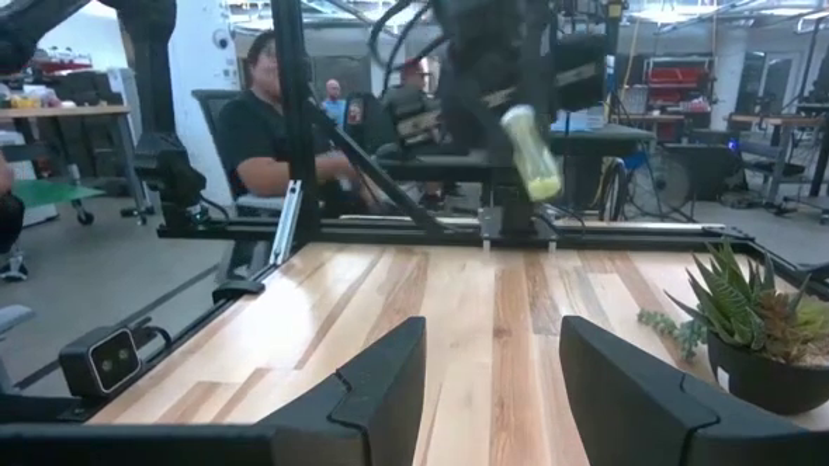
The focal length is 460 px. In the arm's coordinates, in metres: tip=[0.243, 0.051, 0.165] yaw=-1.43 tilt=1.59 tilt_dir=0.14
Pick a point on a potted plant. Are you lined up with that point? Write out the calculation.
Potted plant: pixel (781, 353)
Spot straight below the gripper: below the image
Gap right in the image ≈ 0.251 m
Gap up in the image ≈ 0.208 m
Image right, in the arm's axes = (cos(yaw), sin(yaw)) = (cos(-1.43), sin(-1.43)) = (0.140, -0.990)
Image up, in the arm's axes = (-sin(yaw), cos(yaw)) = (0.990, 0.140)
Move = gap right × image right + gap up × image up = 0.251 × (0.140, -0.990) + 0.208 × (0.990, 0.140) = (0.241, -0.219) m
New position = tip + move = (0.243, 0.051) + (0.241, -0.219) = (0.484, -0.168) m
Distance to move = √(0.241² + (-0.219)²) = 0.326 m
Lined up (within 0.02 m)? 0.326 ≥ 0.02, so no
